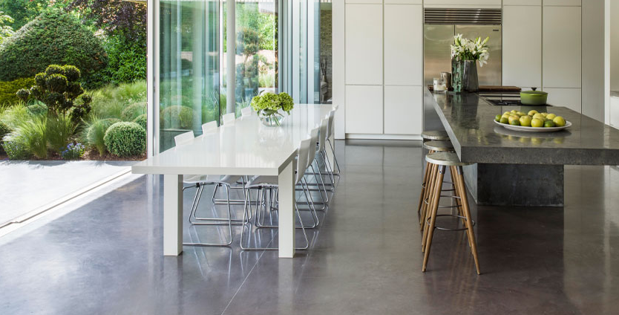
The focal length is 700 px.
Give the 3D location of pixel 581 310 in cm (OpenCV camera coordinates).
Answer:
(149, 84, 386)

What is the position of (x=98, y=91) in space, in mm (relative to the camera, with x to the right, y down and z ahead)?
(-3367, -1048, 11196)

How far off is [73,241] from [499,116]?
3.34m

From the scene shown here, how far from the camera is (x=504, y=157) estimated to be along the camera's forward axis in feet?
12.7

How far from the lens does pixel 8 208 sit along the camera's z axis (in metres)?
6.42

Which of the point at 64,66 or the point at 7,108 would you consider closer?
the point at 7,108

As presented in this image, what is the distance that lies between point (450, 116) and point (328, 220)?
1356 millimetres

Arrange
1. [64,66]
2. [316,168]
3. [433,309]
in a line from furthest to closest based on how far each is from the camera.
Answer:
[64,66], [316,168], [433,309]

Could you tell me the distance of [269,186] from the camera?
5275 millimetres

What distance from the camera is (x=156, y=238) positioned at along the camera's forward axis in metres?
5.48

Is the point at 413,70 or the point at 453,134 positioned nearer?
the point at 453,134

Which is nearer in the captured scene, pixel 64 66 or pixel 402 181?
pixel 402 181

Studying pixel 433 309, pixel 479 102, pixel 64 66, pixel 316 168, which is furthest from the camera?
pixel 64 66

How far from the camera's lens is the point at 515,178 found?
650cm

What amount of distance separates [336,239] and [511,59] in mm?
6945

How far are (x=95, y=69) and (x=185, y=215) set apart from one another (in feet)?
19.8

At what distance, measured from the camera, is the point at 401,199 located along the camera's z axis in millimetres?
6877

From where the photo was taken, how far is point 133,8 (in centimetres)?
1189

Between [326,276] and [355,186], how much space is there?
315 centimetres

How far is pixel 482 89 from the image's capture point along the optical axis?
8552 millimetres

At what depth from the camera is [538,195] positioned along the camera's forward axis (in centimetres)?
649

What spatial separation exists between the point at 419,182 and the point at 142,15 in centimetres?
643

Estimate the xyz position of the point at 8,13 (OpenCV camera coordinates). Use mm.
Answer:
(-3994, -1906, 9304)
